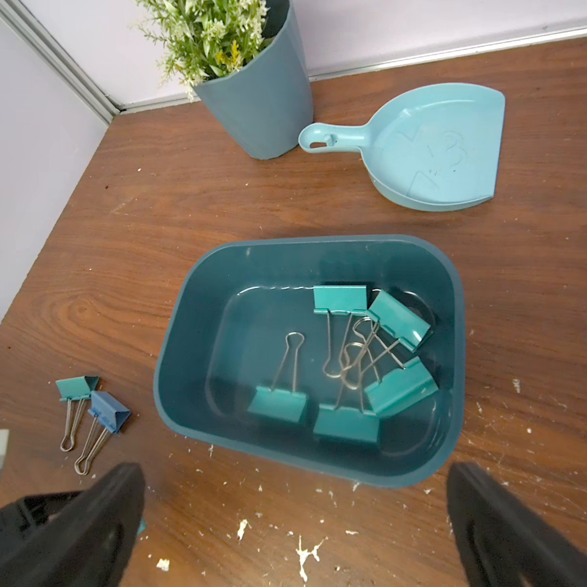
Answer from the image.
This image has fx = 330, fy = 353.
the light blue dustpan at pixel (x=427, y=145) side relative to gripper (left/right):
Right.
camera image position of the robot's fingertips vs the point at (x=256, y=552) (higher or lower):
Higher.
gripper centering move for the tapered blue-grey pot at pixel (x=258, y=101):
Left: 0.9 inches, up: 4.1 inches.
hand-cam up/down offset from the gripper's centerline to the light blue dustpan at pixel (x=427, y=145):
Up: 2.5 inches.
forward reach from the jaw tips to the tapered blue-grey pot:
13.5 inches.
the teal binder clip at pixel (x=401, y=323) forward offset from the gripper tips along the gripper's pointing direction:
6.9 inches.
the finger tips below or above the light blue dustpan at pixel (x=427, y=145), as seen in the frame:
Below.
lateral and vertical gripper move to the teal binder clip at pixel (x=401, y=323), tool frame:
Right: 4.1 inches, down: 2.2 inches.
